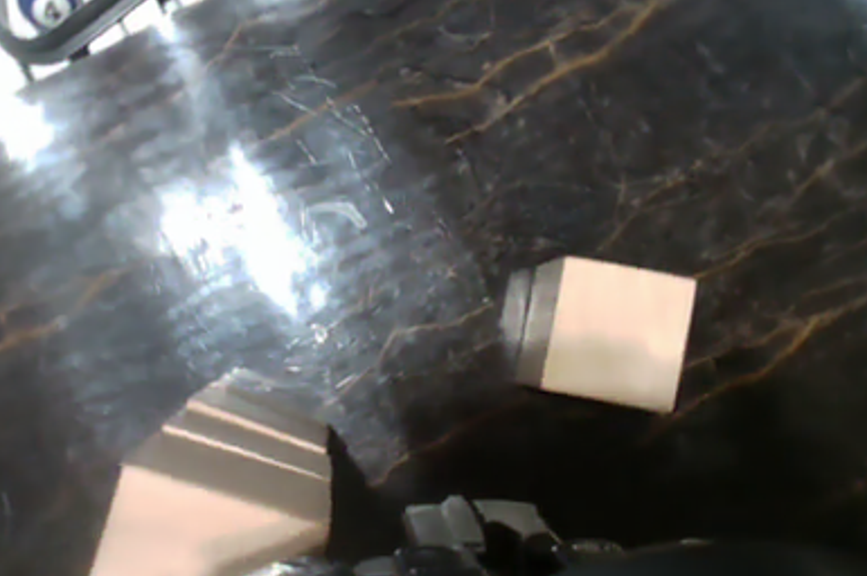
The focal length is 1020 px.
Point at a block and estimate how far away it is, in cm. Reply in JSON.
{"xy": [597, 313], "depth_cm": 37.8}
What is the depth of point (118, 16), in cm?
43.7
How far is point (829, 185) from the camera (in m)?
0.425
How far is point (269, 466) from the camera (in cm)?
27.4
